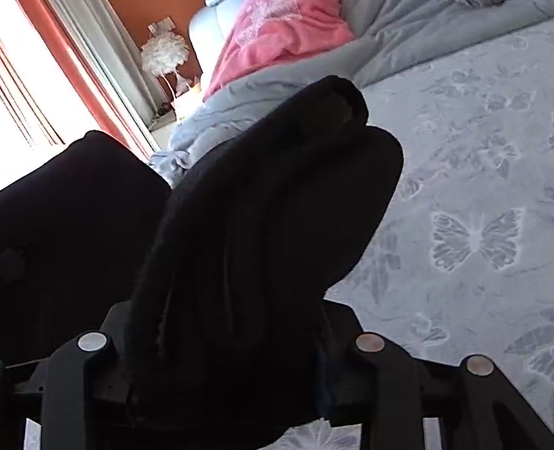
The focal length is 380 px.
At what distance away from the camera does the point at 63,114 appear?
6.586 feet

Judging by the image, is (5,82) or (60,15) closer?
(60,15)

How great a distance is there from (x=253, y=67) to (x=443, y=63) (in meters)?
0.57

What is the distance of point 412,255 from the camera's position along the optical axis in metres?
0.45

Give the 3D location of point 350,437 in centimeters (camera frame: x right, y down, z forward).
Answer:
(7.2, 19.8, 30.6)

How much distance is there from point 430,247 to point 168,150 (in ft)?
3.12

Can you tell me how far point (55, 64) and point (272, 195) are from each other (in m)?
2.06

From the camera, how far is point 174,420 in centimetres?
7.6

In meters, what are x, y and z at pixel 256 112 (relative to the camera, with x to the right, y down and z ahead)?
(-0.053, -0.308, 1.001)

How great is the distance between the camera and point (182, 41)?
193.0 cm

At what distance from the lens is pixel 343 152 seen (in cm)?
9.8

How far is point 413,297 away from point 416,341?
2.31 inches

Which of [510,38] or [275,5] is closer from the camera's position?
[510,38]

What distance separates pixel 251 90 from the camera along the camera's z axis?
39.67 inches

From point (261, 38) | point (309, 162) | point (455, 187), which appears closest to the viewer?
point (309, 162)

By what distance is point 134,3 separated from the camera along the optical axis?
190.9 centimetres

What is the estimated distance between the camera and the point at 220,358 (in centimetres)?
8.1

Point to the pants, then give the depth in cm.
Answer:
(270,227), 8.9 cm
